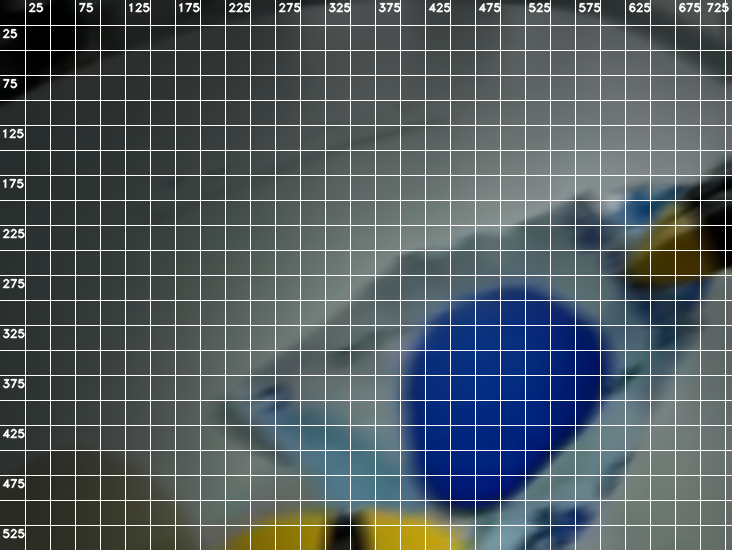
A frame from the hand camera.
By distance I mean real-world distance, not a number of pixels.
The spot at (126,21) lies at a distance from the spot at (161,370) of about 2.92m.
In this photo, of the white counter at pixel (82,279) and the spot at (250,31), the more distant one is the spot at (250,31).
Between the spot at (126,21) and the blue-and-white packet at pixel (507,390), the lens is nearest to the blue-and-white packet at pixel (507,390).
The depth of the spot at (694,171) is 0.40m.
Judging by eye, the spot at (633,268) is 0.18m from the camera.
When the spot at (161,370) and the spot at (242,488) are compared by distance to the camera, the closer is the spot at (242,488).
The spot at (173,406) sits 0.17m from the camera.
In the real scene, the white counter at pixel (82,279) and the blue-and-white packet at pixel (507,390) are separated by 0.25m, point to point.
